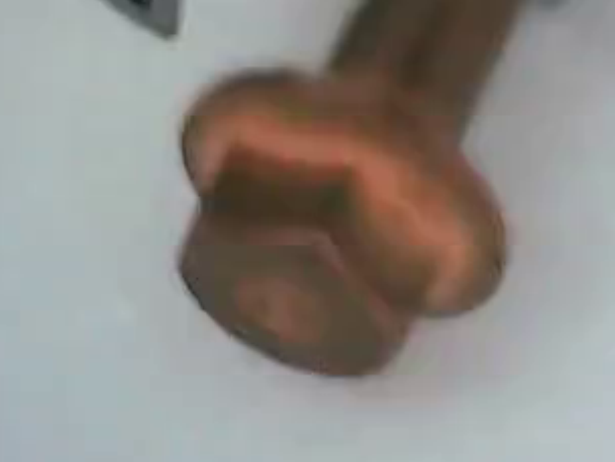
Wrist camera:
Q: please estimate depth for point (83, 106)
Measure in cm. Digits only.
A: 15.9
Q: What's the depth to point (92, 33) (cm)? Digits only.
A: 15.3
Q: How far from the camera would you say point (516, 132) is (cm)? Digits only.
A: 16.4
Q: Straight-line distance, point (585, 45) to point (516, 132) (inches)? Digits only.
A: 0.7
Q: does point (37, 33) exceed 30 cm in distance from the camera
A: No
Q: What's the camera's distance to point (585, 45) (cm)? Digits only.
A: 15.7
